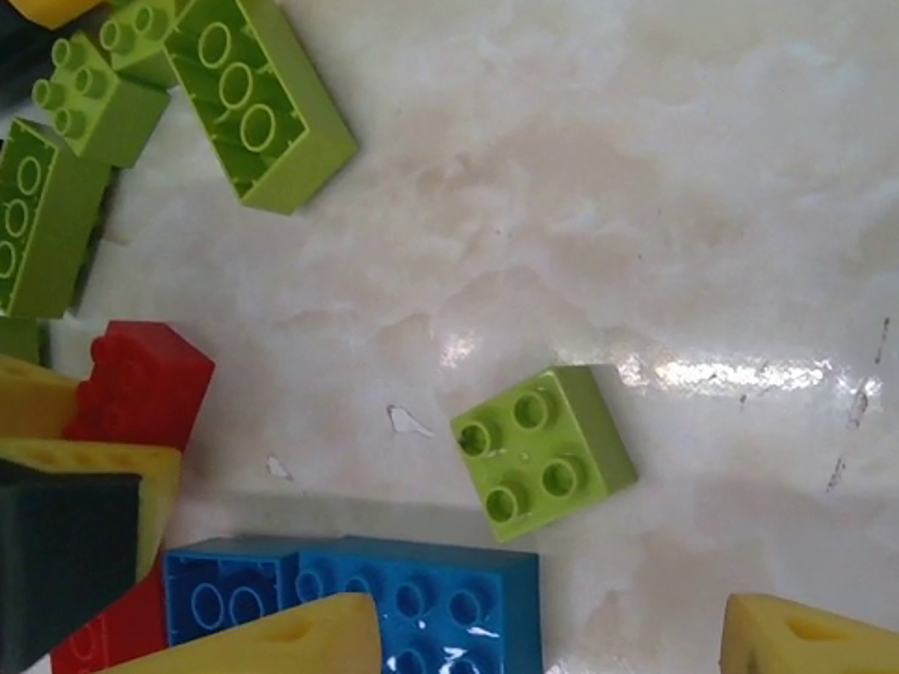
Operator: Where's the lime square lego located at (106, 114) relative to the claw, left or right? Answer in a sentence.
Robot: The lateral correction needed for the lime square lego located at (106, 114) is to the left.
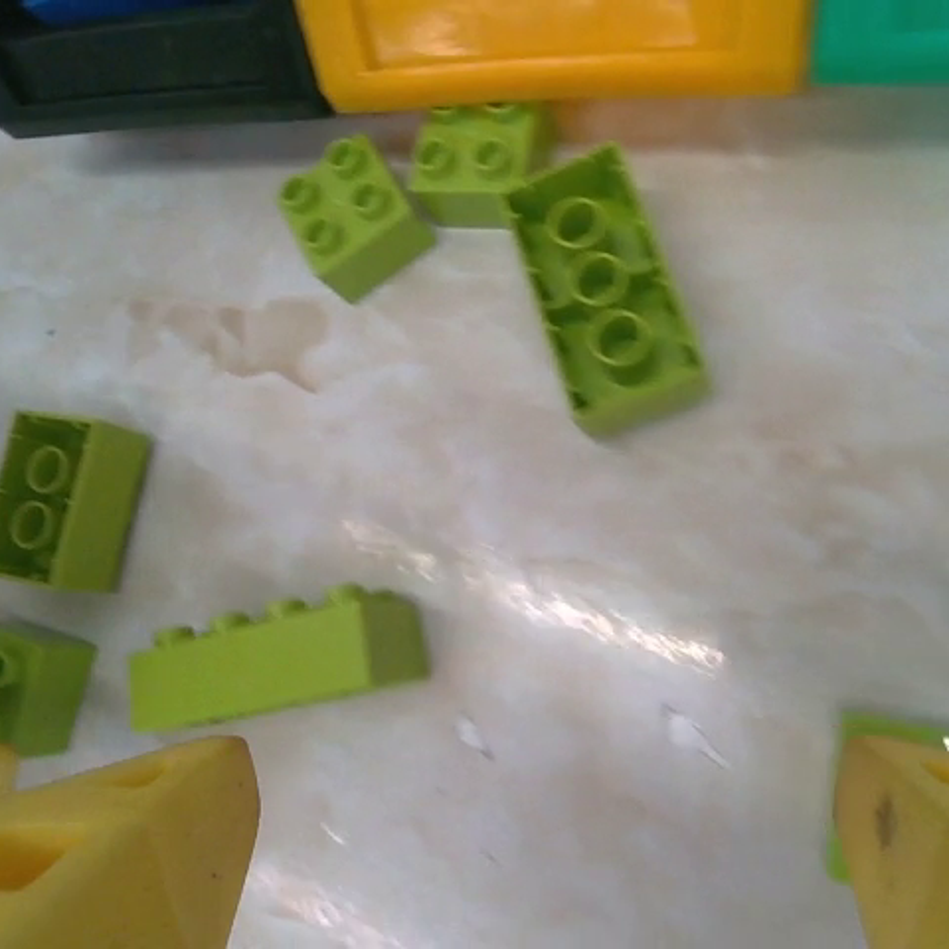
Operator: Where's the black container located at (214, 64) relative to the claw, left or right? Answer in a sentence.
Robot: The lateral correction needed for the black container located at (214, 64) is to the left.
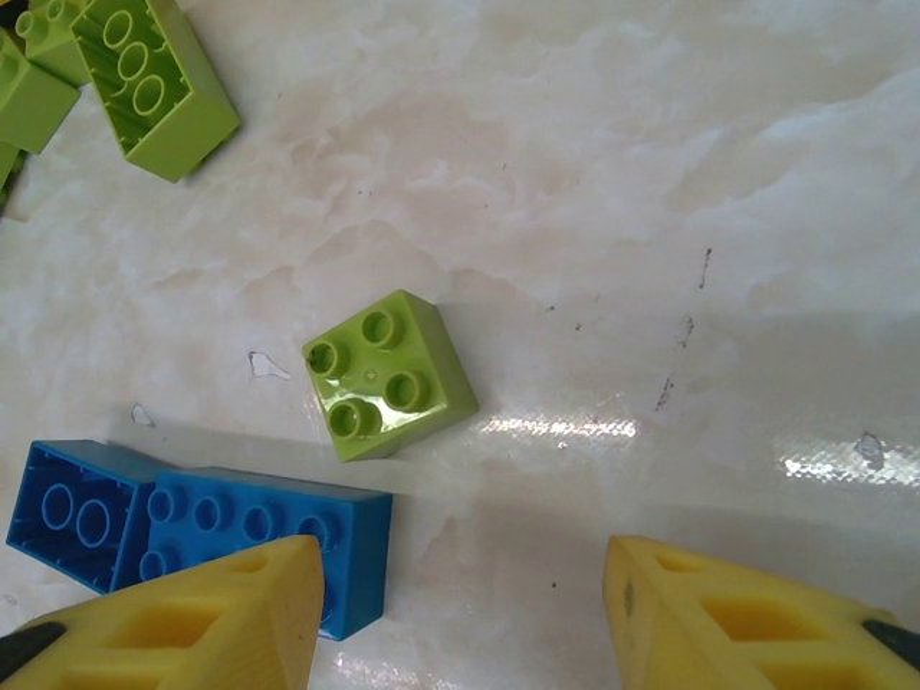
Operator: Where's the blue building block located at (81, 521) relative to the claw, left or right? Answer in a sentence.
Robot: The lateral correction needed for the blue building block located at (81, 521) is to the left.
